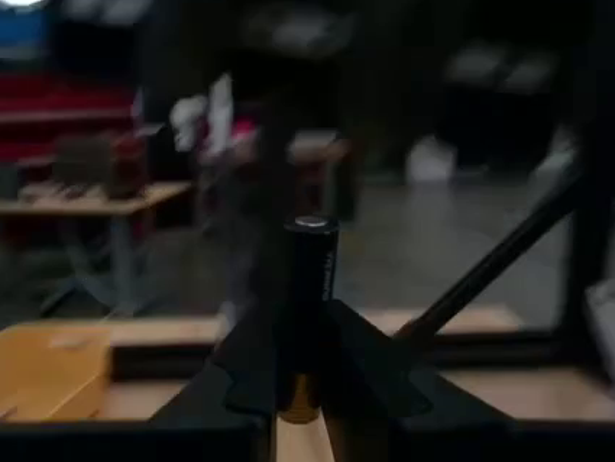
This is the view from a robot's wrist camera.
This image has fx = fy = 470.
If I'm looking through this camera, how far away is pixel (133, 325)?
Approximately 70.2 centimetres.
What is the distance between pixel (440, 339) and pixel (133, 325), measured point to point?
Best guess: 44.8 centimetres.
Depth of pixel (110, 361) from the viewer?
The camera is 56.8 centimetres from pixel (110, 361).
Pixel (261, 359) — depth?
Its depth is about 7.3 centimetres.
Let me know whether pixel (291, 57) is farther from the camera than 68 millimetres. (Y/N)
Y
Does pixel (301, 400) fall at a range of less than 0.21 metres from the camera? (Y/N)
Y
